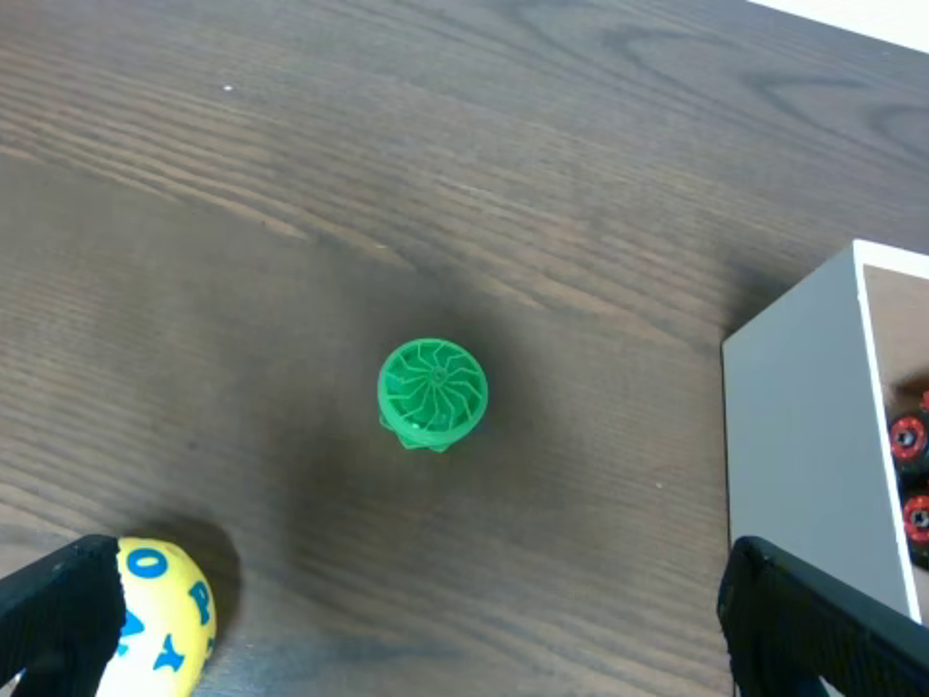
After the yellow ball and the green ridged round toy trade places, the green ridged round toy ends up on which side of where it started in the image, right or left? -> Left.
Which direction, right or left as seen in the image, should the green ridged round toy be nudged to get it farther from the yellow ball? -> Right.
